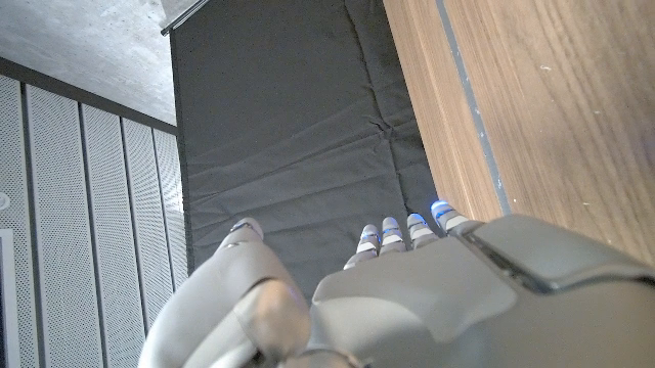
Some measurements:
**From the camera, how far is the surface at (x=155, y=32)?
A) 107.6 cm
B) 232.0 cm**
A) 107.6 cm

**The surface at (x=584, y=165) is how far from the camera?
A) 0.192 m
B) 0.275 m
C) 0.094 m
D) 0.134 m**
D) 0.134 m

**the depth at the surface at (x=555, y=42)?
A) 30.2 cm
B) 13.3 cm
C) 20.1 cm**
B) 13.3 cm

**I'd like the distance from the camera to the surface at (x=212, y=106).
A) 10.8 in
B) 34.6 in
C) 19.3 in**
B) 34.6 in

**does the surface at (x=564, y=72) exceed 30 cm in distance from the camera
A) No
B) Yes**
A) No

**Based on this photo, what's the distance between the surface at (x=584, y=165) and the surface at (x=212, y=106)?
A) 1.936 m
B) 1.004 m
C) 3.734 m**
B) 1.004 m

